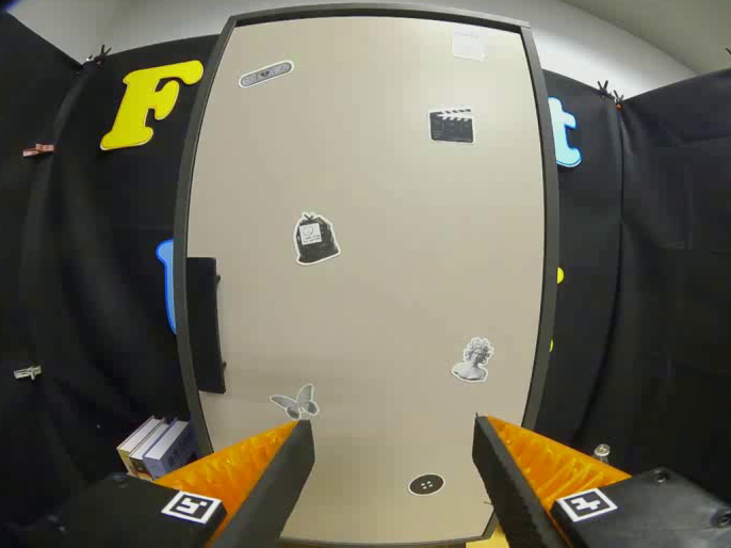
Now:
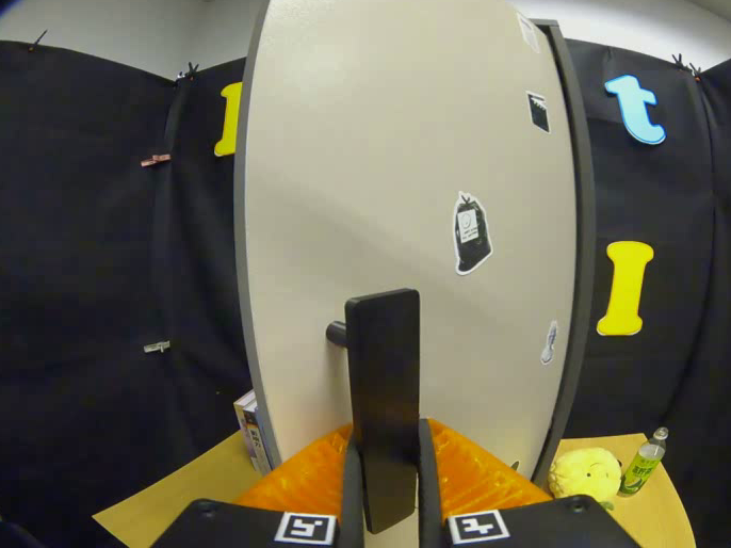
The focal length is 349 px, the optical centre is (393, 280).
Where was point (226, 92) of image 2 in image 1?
[129, 79]
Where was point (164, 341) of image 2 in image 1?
[35, 366]
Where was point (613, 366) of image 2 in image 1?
hidden
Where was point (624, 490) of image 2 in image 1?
hidden
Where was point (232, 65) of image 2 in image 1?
[144, 51]
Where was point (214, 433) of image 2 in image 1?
[97, 465]
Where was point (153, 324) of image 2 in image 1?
[23, 345]
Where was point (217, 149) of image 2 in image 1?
[104, 142]
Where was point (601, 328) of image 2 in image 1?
hidden
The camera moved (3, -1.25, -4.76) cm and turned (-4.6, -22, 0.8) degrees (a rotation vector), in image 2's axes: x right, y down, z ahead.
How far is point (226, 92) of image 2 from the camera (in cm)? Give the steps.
Match in image 1: (129, 79)
Lens distortion: too large to triangulate
Estimated depth ≈ 91.4 cm
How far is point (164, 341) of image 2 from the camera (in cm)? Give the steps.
Match in image 1: (35, 366)
Lens distortion: too large to triangulate
Estimated depth ≈ 97.9 cm
